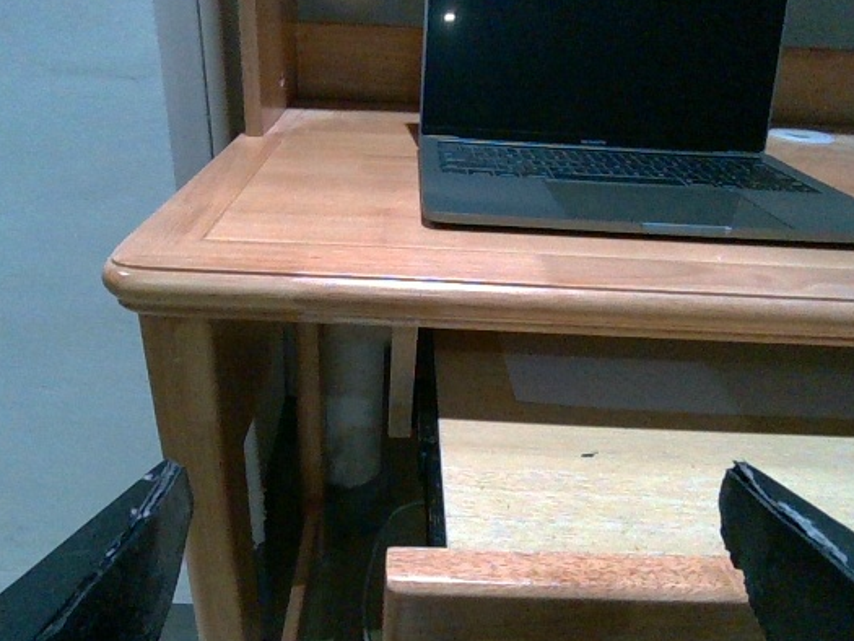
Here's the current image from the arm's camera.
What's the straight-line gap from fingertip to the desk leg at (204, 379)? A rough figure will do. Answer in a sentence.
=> The separation between the fingertips and the desk leg at (204, 379) measures 28 centimetres.
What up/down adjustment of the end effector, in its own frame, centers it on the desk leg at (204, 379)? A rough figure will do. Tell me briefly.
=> Go 12 centimetres down.
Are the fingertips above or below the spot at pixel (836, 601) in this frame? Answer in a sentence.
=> In the frame, the fingertips are above the spot at pixel (836, 601).
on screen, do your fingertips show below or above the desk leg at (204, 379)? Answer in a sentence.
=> In the image, the fingertips are below the desk leg at (204, 379).
